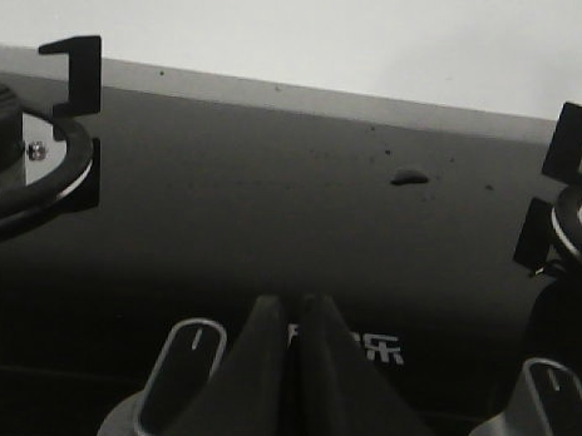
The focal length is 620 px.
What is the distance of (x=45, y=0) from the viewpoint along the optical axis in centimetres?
52.4

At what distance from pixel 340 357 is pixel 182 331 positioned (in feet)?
0.26

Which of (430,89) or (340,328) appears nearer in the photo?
(340,328)

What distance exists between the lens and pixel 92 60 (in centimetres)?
36.4

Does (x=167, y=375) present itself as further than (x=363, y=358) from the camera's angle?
Yes

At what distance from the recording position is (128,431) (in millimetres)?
142

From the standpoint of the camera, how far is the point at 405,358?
24.0 cm

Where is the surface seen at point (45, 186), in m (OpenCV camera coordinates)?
(-0.118, -0.016, 0.301)

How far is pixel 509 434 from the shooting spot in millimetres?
174

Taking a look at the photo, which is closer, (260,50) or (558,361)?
(558,361)

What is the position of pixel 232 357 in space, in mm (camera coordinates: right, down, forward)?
(-8, 20, 90)

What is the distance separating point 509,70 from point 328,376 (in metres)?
0.52

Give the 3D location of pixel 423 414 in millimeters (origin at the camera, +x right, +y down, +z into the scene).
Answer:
(44, 65, 215)

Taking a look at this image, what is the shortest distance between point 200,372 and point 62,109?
0.27 meters

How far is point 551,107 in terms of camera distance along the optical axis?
564mm

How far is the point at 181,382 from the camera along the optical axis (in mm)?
144

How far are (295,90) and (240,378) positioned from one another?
18.65 inches

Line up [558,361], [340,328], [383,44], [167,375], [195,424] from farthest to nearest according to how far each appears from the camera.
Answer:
[383,44] > [558,361] > [167,375] > [340,328] > [195,424]

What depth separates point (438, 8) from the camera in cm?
52.2

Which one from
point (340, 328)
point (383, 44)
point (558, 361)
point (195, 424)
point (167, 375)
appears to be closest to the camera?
point (195, 424)

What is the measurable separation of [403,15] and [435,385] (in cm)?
38.2

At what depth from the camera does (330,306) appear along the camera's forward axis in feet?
0.35

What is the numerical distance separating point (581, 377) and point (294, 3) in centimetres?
38.6
